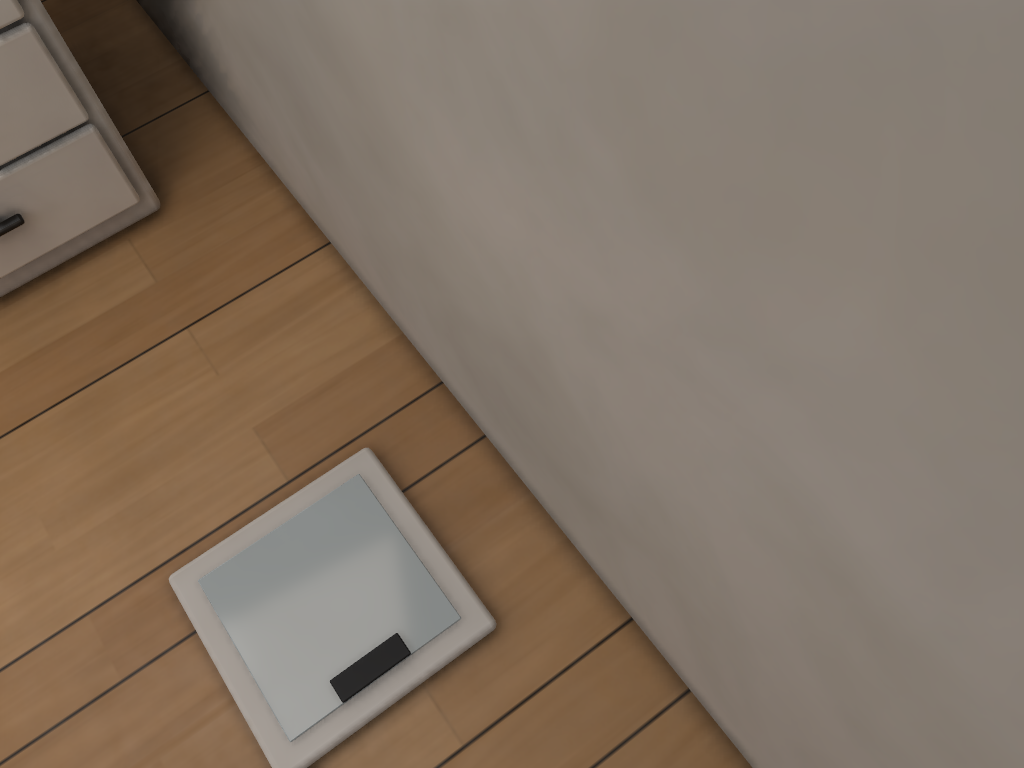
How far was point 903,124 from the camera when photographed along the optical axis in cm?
42.4

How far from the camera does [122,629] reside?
4.942 feet

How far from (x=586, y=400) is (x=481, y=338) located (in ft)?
0.908

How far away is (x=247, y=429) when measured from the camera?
166.4 cm

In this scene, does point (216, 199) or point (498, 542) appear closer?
point (498, 542)

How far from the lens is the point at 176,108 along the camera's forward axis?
2.053 meters

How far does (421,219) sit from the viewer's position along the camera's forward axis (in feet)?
3.920

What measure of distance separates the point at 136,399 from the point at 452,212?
904mm

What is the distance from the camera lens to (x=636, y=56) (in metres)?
0.574

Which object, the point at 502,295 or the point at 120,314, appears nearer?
the point at 502,295

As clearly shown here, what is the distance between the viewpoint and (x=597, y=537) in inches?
53.43

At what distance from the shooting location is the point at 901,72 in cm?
40.8

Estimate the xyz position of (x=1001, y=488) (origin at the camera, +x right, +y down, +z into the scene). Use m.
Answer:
(0.260, 0.055, 0.511)

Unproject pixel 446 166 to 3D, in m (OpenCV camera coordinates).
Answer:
(-0.068, -0.225, 0.995)

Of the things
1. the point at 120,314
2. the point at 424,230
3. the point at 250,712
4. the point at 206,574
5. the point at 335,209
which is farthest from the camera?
the point at 120,314

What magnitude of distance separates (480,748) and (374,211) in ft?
2.584

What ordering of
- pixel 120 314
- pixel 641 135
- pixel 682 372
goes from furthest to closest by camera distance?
pixel 120 314 > pixel 682 372 > pixel 641 135

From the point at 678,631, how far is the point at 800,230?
2.771 ft

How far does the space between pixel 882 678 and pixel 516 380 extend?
599mm

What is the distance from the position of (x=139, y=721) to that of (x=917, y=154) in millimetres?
1388

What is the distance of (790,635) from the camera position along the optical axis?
0.914 meters

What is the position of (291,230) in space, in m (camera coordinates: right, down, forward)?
(-0.428, -0.298, 1.870)

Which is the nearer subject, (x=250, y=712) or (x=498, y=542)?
(x=250, y=712)
